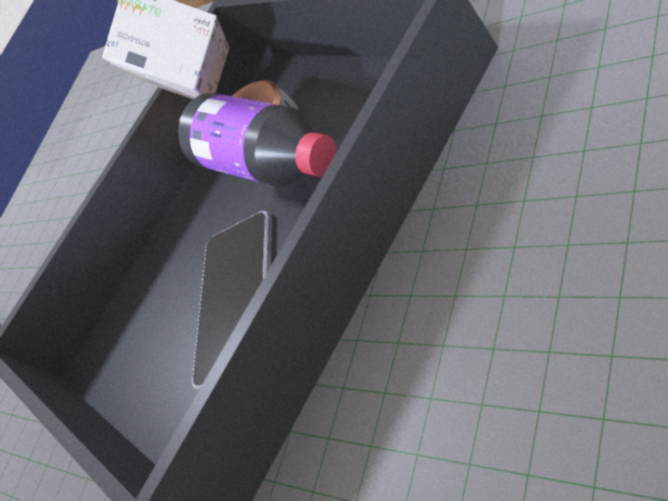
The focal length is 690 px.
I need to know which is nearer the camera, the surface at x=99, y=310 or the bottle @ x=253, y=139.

The bottle @ x=253, y=139.

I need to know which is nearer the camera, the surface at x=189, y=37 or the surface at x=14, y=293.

The surface at x=189, y=37.

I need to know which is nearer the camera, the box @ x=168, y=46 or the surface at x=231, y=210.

The box @ x=168, y=46.

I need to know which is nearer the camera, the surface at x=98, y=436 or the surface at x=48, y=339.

The surface at x=98, y=436.

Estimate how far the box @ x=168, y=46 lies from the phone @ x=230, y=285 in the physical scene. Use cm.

Around 18.8 cm.

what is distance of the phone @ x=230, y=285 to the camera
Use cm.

Around 55.0 cm.

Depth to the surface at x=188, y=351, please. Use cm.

Around 55.5 cm.

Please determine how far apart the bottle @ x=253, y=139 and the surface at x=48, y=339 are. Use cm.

Around 29.1 cm.

